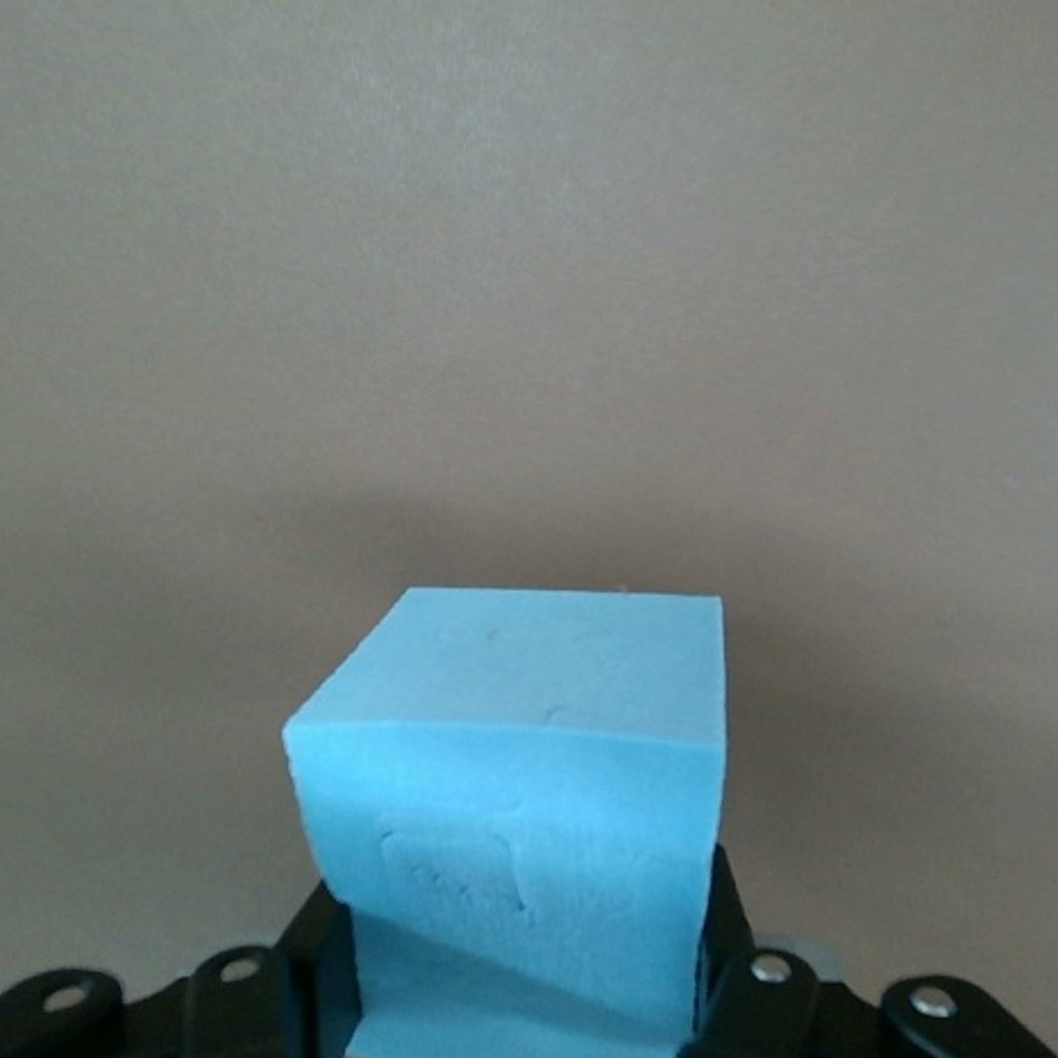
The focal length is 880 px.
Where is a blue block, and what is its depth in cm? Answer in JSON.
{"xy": [507, 761], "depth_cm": 12.4}
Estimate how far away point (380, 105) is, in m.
0.217
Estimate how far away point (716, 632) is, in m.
0.152
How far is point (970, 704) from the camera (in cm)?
25.9
